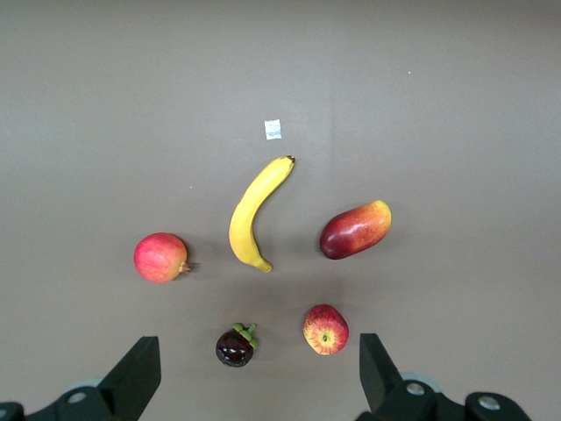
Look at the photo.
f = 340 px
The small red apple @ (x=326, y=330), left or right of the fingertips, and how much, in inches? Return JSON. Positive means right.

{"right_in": 2.9}

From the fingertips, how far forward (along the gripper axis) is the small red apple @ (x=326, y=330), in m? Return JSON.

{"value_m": 0.336}

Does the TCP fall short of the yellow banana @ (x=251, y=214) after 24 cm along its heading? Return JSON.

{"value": true}

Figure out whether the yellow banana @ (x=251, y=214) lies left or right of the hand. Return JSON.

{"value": "left"}

